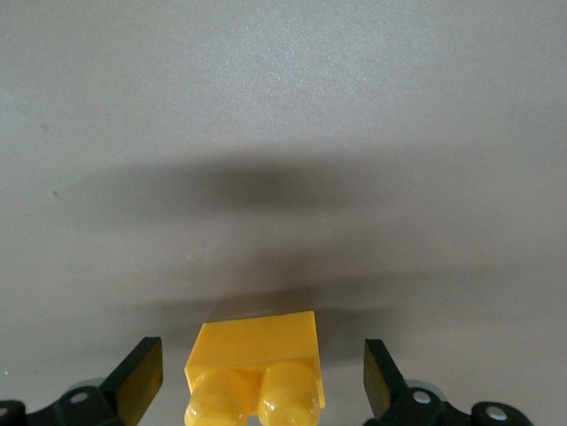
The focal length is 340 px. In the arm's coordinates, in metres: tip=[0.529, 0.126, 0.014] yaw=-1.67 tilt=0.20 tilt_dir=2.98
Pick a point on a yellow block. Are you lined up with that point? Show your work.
Yellow block: pixel (257, 371)
Going straight down, the gripper lands at: (264, 346)
Error right in the picture: about -0.002 m
Error up in the picture: about -0.005 m
Picture right, in the arm's axes = (cos(yaw), sin(yaw)) = (cos(-1.67), sin(-1.67)) = (-0.099, -0.995)
Picture up, in the arm's axes = (-sin(yaw), cos(yaw)) = (0.995, -0.099)
Move = error right * picture right + error up * picture up = -0.002 * (-0.099, -0.995) + (-0.005) * (0.995, -0.099) = (-0.005, 0.002) m
Target = tip + move = (0.529, 0.126) + (-0.005, 0.002) = (0.524, 0.128) m
Distance to move = sqrt((-0.005)^2 + 0.002^2) = 0.005 m
Lined up (within 0.02 m)? 0.005 < 0.02, so yes
